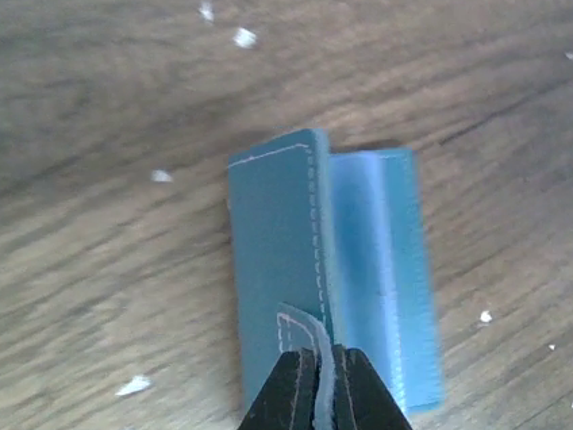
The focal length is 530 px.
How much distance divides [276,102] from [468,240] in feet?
0.325

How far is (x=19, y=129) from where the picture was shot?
0.191 meters

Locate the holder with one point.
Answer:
[329, 250]

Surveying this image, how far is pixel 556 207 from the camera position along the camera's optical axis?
0.756 ft

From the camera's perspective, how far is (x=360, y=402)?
7.1 cm

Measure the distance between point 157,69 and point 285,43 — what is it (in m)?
0.051

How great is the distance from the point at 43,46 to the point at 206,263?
9.8 centimetres

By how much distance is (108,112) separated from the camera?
196mm

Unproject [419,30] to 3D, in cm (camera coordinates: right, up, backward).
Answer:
(5.8, 8.0, -22.2)

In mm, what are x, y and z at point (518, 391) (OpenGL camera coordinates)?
(99, -75, -223)

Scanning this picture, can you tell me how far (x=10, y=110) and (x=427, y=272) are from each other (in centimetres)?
16.7

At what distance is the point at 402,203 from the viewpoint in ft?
0.689

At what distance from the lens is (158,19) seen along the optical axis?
20.1cm

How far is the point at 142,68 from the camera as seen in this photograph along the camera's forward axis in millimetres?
199

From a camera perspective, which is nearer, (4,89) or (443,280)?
(4,89)

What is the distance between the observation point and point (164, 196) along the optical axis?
0.653 ft

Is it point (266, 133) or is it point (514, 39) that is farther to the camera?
point (514, 39)

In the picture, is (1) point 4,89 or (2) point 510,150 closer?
(1) point 4,89
